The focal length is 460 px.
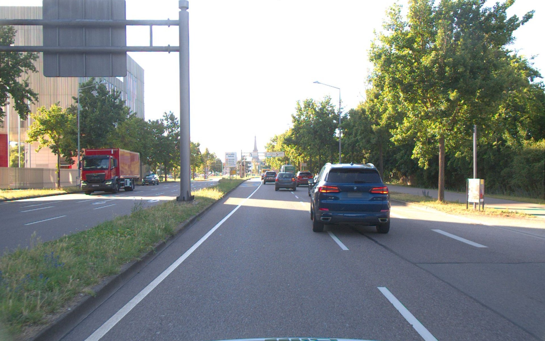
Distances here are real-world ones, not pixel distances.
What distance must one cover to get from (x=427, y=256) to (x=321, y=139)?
43749 mm

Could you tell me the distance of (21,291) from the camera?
15.8ft

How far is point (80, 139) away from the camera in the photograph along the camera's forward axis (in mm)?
45491

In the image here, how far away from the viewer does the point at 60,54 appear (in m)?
18.3

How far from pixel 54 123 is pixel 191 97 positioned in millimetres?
26255

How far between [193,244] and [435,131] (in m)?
14.8

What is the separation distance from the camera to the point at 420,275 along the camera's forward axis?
281 inches

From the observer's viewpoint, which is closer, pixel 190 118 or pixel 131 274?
pixel 131 274

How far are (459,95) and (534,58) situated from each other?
72.2 feet

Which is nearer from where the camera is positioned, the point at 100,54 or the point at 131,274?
the point at 131,274

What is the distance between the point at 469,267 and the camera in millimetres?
7717

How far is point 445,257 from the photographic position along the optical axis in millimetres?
8613

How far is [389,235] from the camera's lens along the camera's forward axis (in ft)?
37.0

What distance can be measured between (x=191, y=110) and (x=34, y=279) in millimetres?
13606

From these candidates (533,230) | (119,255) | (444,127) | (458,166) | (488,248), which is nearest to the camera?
(119,255)

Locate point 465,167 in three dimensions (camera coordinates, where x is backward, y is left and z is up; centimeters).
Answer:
(-3339, -1372, 0)

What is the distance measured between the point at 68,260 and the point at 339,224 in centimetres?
612

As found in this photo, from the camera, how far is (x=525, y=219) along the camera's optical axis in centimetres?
1531

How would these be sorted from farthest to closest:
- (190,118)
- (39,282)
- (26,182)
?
(26,182) > (190,118) > (39,282)

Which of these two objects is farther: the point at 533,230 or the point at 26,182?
the point at 26,182

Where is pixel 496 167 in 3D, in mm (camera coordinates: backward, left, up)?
(-32183, -15434, -7)

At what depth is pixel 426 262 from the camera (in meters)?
8.21

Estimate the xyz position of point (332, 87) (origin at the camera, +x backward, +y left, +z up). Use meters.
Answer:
(-47.17, -5.73, 7.89)
